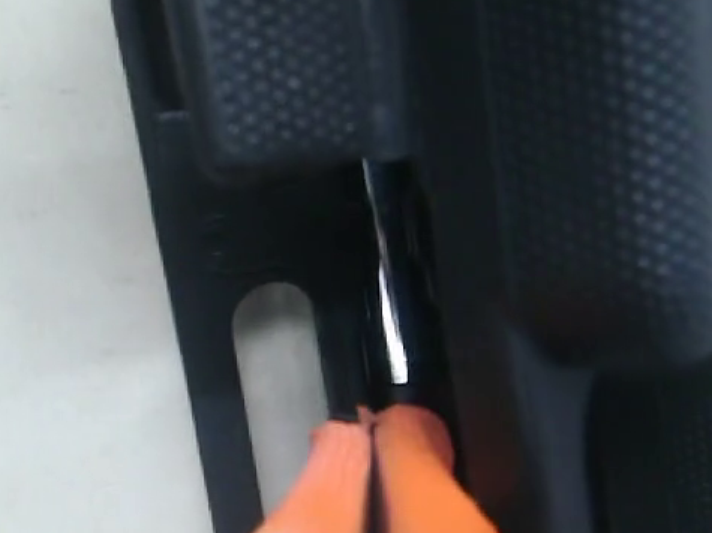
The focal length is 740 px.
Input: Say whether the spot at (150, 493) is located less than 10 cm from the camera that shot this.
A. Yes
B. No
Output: B
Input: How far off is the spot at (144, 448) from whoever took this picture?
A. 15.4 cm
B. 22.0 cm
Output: B
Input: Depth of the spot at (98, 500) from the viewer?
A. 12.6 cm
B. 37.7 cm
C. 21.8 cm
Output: C
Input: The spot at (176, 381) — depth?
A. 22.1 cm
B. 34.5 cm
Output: A
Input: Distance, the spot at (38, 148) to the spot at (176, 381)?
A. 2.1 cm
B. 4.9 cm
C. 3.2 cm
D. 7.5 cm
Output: D
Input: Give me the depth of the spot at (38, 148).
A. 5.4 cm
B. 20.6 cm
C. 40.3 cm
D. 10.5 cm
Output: B
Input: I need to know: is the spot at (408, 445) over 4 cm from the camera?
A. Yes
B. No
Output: A
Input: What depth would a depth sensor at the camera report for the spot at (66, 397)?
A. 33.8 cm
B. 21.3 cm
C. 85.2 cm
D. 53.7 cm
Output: B
